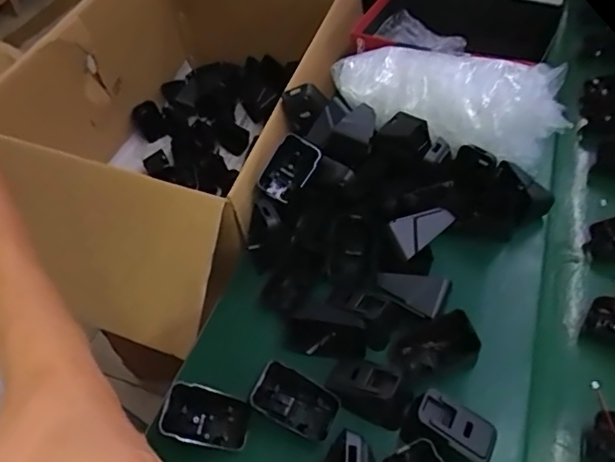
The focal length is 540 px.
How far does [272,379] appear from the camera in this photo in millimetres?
456

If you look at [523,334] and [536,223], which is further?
[536,223]

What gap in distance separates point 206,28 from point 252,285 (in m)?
0.622

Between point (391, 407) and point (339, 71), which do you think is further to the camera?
point (339, 71)

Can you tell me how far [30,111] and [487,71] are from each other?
0.697 m

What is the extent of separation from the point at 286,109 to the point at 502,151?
9.68 inches

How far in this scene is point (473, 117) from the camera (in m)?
0.592

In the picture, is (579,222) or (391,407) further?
(579,222)

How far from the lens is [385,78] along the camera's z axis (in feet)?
2.022

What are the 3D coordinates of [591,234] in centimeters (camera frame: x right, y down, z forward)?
(30.0, 0.4, 57.5)

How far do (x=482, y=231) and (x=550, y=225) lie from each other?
0.247 feet

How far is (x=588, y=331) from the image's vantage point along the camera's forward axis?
50.1 cm

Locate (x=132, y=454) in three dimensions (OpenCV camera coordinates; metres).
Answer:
(-0.072, 0.091, 0.223)

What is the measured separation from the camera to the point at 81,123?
2.804 ft

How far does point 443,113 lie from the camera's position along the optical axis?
58.6 centimetres

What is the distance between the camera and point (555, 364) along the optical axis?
1.572 feet

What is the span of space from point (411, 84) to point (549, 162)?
0.199 metres

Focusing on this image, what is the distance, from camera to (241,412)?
0.457 metres

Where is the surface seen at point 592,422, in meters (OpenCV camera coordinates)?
(0.228, 0.154, 0.436)

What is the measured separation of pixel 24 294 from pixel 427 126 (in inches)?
16.89

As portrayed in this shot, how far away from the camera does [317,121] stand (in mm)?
616

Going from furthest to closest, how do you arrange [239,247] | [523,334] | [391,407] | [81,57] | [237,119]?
[237,119], [81,57], [239,247], [523,334], [391,407]

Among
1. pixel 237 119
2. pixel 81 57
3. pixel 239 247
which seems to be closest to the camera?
pixel 239 247
